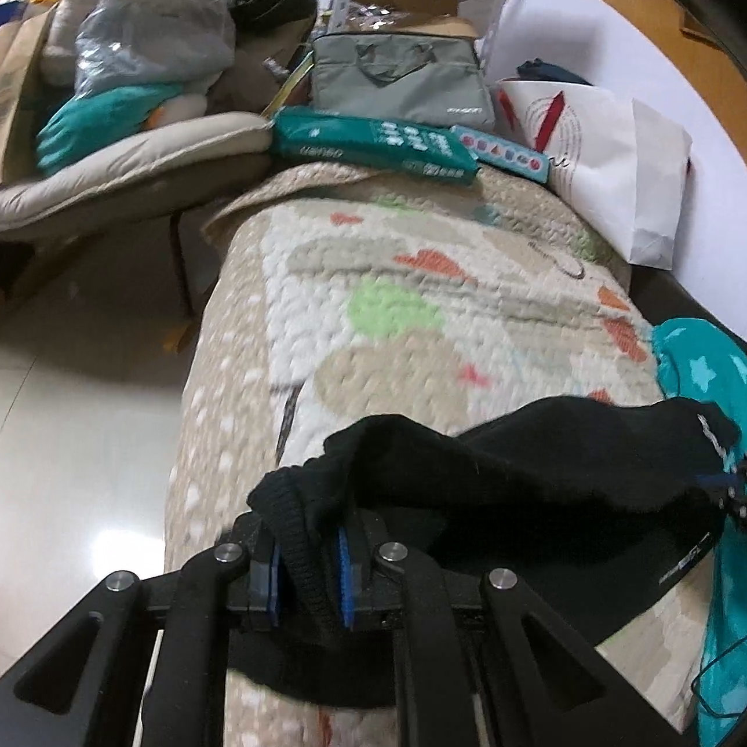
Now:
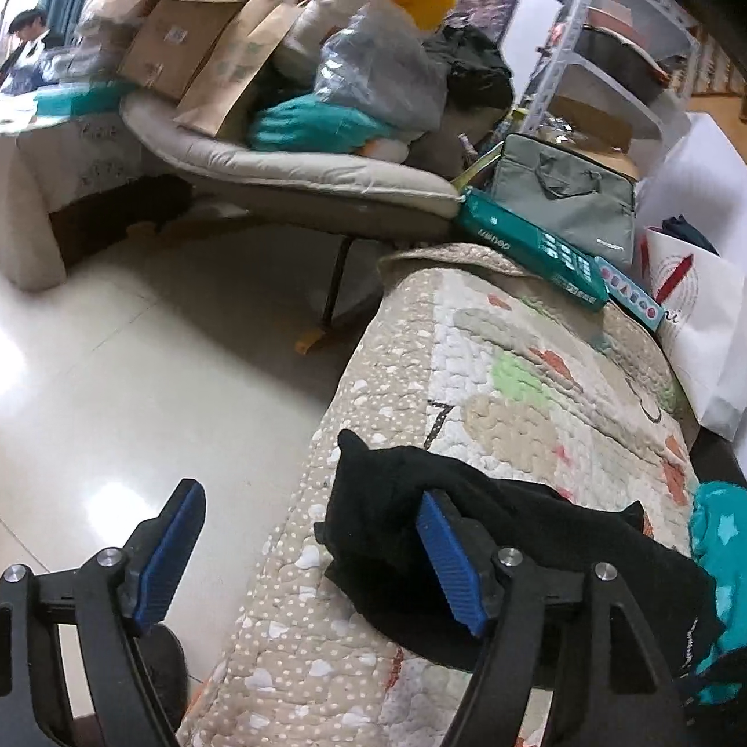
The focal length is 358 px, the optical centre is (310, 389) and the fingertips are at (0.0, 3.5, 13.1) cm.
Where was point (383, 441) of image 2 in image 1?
[231, 466]
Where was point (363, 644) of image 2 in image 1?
[279, 711]
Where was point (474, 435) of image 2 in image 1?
[340, 409]
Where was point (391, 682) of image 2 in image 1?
[326, 742]
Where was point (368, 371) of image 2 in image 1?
[203, 374]
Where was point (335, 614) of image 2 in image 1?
[241, 686]
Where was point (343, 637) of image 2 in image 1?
[258, 709]
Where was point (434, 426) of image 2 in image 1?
[284, 420]
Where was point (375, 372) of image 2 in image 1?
[210, 374]
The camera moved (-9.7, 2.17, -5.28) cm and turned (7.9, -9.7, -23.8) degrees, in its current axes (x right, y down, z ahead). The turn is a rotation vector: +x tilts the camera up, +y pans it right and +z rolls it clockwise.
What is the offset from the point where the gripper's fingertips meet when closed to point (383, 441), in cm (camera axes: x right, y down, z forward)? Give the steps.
Same point in image 1: (231, 466)
Lens distortion: small
Without the rotation = (231, 466) rotated by (-7.9, 9.7, 23.8) degrees = (255, 488)
Parallax in x = 255 - 383 = -128 px
Pixels from centre = 255 - 310 = -55 px
Depth = (focal length * move right - pixels from centre * move ahead) / parallax = (358 * (-9.7) - (-55) * (-5.28)) / (-128) = (-3472.6 - 290.4) / (-128) = -3763 / (-128) = 29.4 cm
Right of the camera ≈ 6.2 cm
Down from the camera ≈ 4.4 cm
From the fingertips = (right, down, depth) - fingertips = (6.2, 4.4, 29.4) - (0.0, 3.5, 13.1) = (6.2, 0.9, 16.3) cm
Would the fingertips close on that exact spot? no
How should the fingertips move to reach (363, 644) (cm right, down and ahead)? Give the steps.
Same point in image 1: (279, 711)
Lens distortion: too large to triangulate
Depth by eye ≈ 16.5 cm
Right of the camera ≈ 3.0 cm
Down from the camera ≈ 14.6 cm
From the fingertips = (right, down, depth) - fingertips = (3.0, 14.6, 16.5) - (0.0, 3.5, 13.1) = (3.0, 11.1, 3.4) cm
Would the fingertips close on that exact spot? no
